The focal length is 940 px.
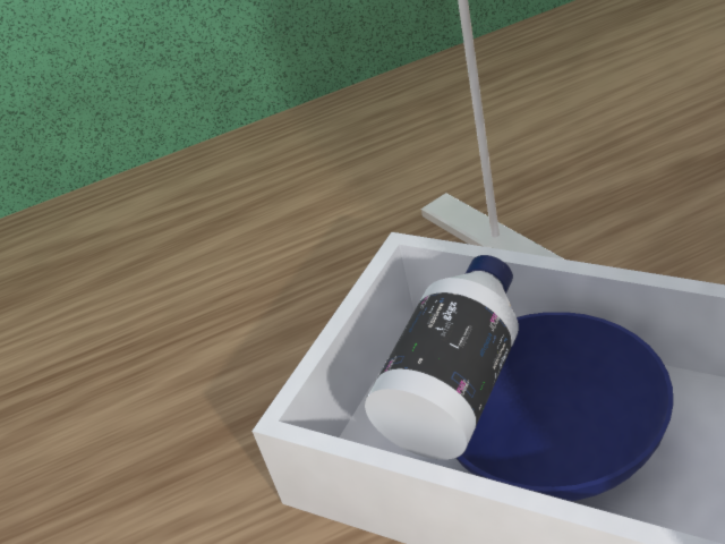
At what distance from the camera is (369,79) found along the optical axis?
1.051 m

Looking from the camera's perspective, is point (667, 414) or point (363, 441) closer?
point (667, 414)

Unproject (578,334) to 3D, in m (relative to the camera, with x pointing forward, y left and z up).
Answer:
(0.638, -0.147, -0.043)

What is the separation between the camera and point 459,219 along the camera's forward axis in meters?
0.806

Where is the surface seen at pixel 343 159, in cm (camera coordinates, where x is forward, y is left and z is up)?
(93.7, 1.8, 11.2)

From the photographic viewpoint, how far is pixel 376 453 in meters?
0.549

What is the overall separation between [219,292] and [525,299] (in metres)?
0.279

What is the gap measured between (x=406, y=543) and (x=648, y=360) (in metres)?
0.192

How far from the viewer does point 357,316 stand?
0.655 metres

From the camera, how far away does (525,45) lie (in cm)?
104.0

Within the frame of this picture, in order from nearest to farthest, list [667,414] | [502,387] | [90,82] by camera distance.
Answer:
[667,414] < [502,387] < [90,82]

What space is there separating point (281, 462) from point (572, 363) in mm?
209

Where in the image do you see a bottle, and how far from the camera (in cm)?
(446, 362), 53.9 cm

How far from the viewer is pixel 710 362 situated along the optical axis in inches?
24.73

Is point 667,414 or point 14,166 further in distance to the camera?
point 14,166

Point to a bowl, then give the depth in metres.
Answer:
[571, 408], 0.632 metres

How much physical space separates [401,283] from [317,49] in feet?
1.305

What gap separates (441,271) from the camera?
2.271ft

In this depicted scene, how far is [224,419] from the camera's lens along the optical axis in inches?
27.51
